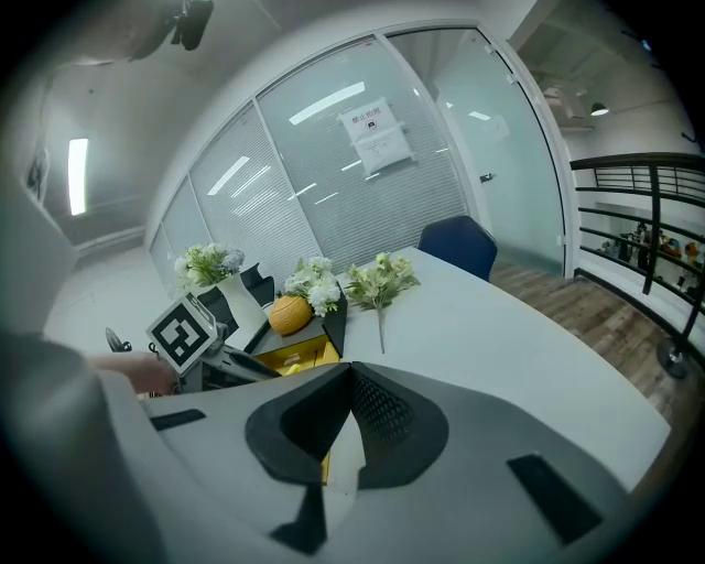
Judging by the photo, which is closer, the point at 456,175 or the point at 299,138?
the point at 456,175

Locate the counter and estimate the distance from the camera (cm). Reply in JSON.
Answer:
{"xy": [497, 329], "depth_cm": 19.6}

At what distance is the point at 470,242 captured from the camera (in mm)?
741

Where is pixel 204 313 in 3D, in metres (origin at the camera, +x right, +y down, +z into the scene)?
(-0.204, 0.045, 0.182)

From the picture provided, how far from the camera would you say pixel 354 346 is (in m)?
0.32

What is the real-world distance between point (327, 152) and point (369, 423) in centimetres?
132.8

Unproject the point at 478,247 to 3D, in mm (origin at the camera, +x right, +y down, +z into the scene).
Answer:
(645, -171, 721)

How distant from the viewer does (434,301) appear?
0.34 metres

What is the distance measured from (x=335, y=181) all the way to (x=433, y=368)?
3.893 ft

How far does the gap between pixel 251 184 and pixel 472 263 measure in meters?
1.67

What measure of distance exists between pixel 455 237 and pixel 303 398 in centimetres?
96.2

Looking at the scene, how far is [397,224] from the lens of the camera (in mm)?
1070

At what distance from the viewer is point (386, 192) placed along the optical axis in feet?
3.31

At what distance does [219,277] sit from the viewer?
373mm

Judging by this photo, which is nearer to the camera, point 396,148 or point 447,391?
point 447,391

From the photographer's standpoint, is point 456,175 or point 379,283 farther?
point 456,175

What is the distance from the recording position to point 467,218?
0.78 meters

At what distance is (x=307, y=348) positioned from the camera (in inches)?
12.11
